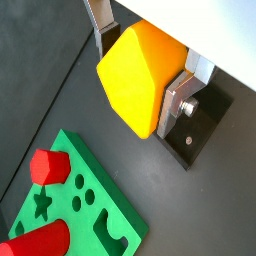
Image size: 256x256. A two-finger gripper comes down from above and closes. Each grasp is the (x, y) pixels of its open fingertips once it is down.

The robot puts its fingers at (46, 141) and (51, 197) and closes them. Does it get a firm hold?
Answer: Yes

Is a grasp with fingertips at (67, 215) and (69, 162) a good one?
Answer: No

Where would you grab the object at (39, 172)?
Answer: [[52, 191], [54, 142]]

